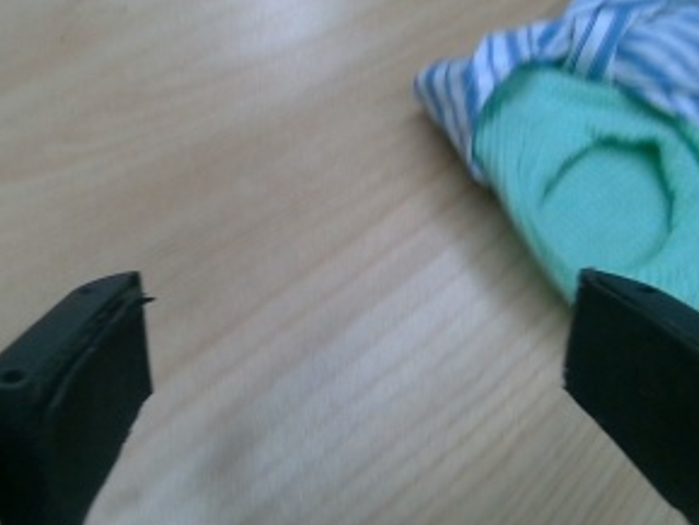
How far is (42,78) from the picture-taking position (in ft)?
0.65

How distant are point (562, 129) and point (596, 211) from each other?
0.03 meters

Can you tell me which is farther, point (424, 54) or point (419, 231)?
point (424, 54)

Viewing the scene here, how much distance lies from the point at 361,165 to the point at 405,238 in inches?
1.25

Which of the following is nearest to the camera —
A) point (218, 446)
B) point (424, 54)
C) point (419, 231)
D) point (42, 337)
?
point (42, 337)

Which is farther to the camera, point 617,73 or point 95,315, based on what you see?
point 617,73

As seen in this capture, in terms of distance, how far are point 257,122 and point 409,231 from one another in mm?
69

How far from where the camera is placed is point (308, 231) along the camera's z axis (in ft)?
0.55

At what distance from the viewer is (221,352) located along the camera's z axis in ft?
0.49

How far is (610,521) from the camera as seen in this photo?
133mm

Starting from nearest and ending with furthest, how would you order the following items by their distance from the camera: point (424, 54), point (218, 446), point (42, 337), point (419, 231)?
point (42, 337), point (218, 446), point (419, 231), point (424, 54)

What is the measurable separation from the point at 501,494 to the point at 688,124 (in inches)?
5.16

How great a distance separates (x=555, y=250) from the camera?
0.520ft

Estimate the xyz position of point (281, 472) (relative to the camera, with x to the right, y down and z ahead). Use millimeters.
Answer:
(-18, 54, 134)

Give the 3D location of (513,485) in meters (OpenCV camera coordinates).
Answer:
(0.041, 0.056, 0.136)

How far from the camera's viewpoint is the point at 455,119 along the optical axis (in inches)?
6.67

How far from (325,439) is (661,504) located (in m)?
0.08

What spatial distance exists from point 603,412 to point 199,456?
0.316 feet

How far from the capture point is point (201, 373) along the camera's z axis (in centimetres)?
14.5

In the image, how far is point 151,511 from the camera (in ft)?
0.42

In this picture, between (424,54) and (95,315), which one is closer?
(95,315)

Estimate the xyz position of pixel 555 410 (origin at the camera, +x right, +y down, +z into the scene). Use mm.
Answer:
(54, 39, 145)

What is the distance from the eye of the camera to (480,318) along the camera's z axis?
0.16 meters
